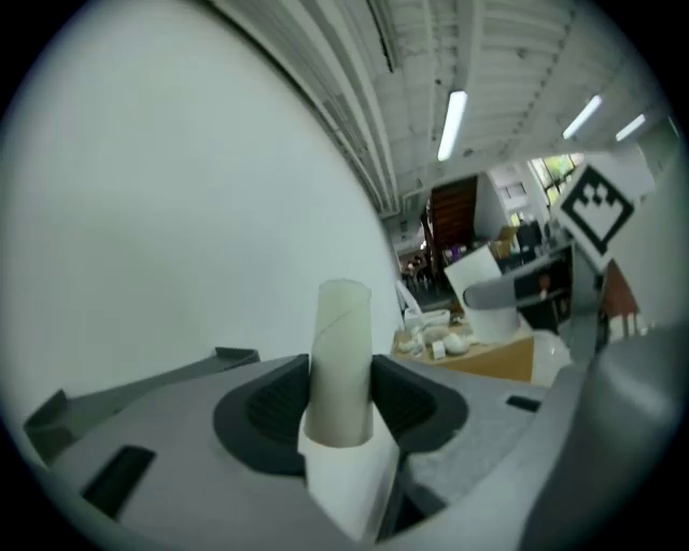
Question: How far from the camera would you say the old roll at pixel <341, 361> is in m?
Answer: 0.10 m

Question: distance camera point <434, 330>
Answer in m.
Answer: 0.94 m

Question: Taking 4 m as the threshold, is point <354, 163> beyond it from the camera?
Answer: No

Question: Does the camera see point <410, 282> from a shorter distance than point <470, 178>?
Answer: No

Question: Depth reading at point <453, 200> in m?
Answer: 3.46 m

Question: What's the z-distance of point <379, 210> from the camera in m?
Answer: 3.49 m

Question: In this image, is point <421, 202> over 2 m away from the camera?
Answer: Yes

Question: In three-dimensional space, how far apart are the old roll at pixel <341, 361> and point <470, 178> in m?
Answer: 4.83 m

